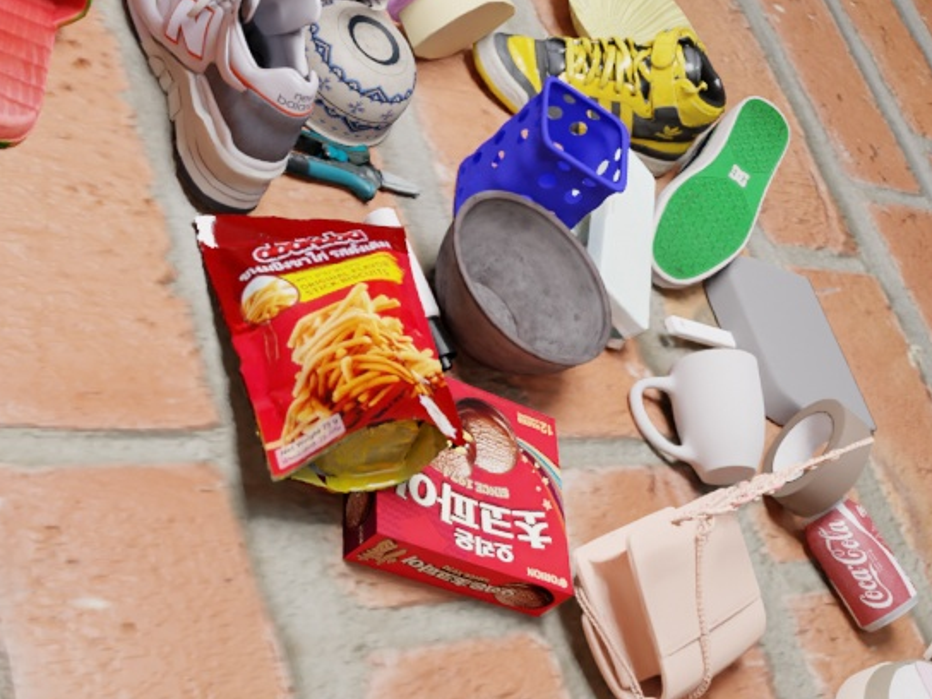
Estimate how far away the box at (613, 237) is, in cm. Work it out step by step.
Edge pixels: (629, 151), (621, 345)
Actual span across the view ≈ 15.9 cm
Span in pixels = √((629 - 621)² + (345 - 151)²) = 194 px
Focal length ≈ 1570 px
Distance = focal length × actual span / span in pixels = 1570 × 15.9 / 194 = 128.7 cm
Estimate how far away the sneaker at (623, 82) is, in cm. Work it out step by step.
Edge pixels: (491, 97), (726, 93)
Actual span across the view ≈ 20.5 cm
Span in pixels = √((726 - 491)² + (97 - 93)²) = 235 px
Distance = focal length × actual span / span in pixels = 1570 × 20.5 / 235 = 137.0 cm
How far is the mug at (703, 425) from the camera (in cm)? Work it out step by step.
Edge pixels: (712, 348), (712, 487)
Actual span across the view ≈ 10.8 cm
Span in pixels = 487 - 348 = 139 px
Distance = focal length × actual span / span in pixels = 1570 × 10.8 / 139 = 122.0 cm
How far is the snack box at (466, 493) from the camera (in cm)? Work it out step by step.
Edge pixels: (457, 379), (457, 593)
Actual span across the view ≈ 13.9 cm
Span in pixels = 593 - 379 = 214 px
Distance = focal length × actual span / span in pixels = 1570 × 13.9 / 214 = 102.0 cm
